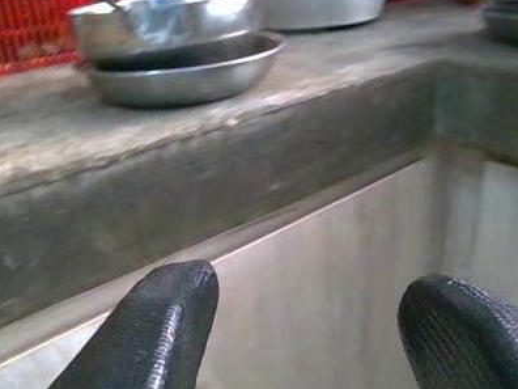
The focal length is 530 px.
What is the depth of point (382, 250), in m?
0.487
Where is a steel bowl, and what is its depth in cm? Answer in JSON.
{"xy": [172, 21], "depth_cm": 35.2}
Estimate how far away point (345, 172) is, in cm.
42.2
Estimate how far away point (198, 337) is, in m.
0.087
